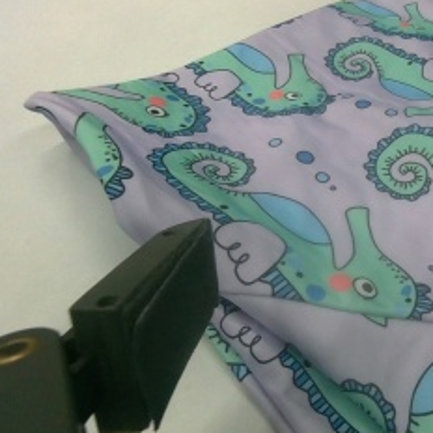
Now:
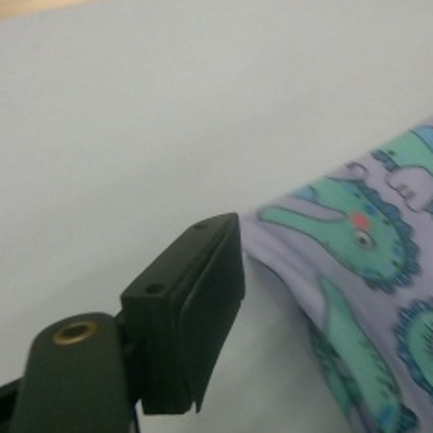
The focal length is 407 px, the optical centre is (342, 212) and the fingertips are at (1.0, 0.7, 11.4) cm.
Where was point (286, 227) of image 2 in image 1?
[78, 98]
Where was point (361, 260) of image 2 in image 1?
[146, 120]
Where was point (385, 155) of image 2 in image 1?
[196, 65]
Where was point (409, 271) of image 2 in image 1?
[195, 130]
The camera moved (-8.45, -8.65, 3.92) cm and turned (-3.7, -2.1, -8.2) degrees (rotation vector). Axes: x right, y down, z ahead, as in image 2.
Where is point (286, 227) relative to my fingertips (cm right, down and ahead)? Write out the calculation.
Match in image 1: (78, 98)
Lens distortion: small
Corrected for the turn = (78, 98) rotated by (3.7, 2.1, 8.2) degrees = (114, 36)
Parallax in y = 36 - 227 = -191 px
Pixels from centre = 36 - 212 = -176 px
Depth = (focal length * move down - pixels from centre * move ahead) / parallax = (407 * (-8.65) - (-176) * 3.92) / (-191) = (-3520.55 - (-689.92)) / (-191) = -2830.63 / (-191) = 14.8 cm
Right of the camera = (x - centre x) * depth / focal length = (286 - 342) * 14.8 / 407 = -2.0 cm
Down from the camera = (y - centre y) * depth / focal length = (227 - 212) * 14.8 / 407 = 0.5 cm
From the fingertips = (right, down, depth) - fingertips = (-2.0, 0.5, 14.8) - (1.0, 0.7, 11.4) = (-3.0, -0.2, 3.4) cm
Is that point where the fingertips would close? no
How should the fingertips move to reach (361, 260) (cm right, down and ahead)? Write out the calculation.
Match in image 1: (146, 120)
Lens distortion: small
Corrected for the turn = (146, 120) rotated by (3.7, 2.1, 8.2) degrees = (177, 68)
Parallax in y = 68 - 260 = -192 px
Pixels from centre = 68 - 212 = -144 px
Depth = (focal length * move down - pixels from centre * move ahead) / parallax = (407 * (-8.65) - (-144) * 3.92) / (-192) = (-3520.55 - (-564.48)) / (-192) = -2956.07 / (-192) = 15.4 cm
Right of the camera = (x - centre x) * depth / focal length = (361 - 342) * 15.4 / 407 = 0.7 cm
Down from the camera = (y - centre y) * depth / focal length = (260 - 212) * 15.4 / 407 = 1.8 cm
From the fingertips = (right, down, depth) - fingertips = (0.7, 1.8, 15.4) - (1.0, 0.7, 11.4) = (-0.3, 1.1, 4.0) cm
Is that point where the fingertips would close? no
